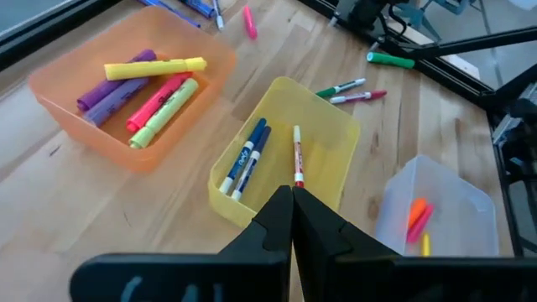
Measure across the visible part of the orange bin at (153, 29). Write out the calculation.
True size ≈ 19.1 cm
Edge pixels: (76, 140), (183, 21)
Size in pixels = √((183 - 76)² + (140 - 21)²) = 160 px
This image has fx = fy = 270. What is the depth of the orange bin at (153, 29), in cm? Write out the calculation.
Distance from the camera = focal length × true size / size in pixels = 270 × 19.1 / 160 = 32.2 cm
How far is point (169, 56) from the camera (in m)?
0.38
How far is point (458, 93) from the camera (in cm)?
62.5
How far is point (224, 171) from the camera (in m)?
0.32
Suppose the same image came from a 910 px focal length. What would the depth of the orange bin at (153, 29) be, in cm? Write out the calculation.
Distance from the camera = focal length × true size / size in pixels = 910 × 19.1 / 160 = 108.6 cm
